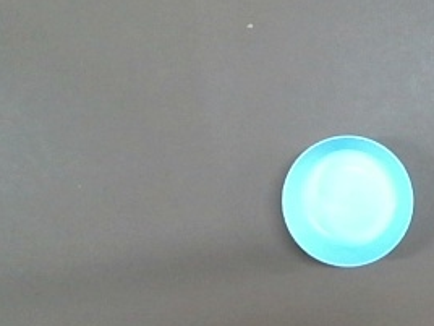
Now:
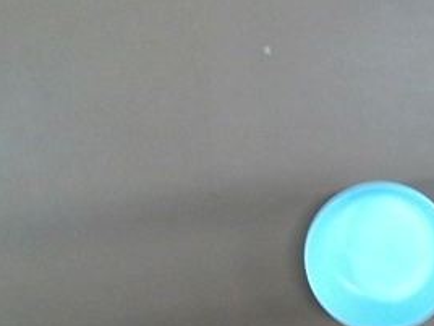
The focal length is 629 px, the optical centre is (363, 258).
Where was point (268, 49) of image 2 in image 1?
[251, 24]
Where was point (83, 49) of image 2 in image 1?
[90, 23]
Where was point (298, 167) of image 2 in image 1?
[277, 126]
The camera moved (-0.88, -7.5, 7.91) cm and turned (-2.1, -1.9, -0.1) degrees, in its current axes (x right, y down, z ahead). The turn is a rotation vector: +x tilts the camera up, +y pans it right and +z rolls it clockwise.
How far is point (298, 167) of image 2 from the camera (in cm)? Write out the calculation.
In image 1: (277, 126)
Lens distortion: small
Corrected for the turn = (277, 126) rotated by (2.1, 1.9, 0.1) degrees = (298, 102)
Disparity in y = 102 - 167 = -65 px
Pixels from centre = 102 - 258 = -156 px
Depth = (focal length * move down - pixels from centre * move ahead) / disparity = (629 * (-7.5) - (-156) * 7.91) / (-65) = (-4717.5 - (-1233.96)) / (-65) = -3483.54 / (-65) = 53.6 cm
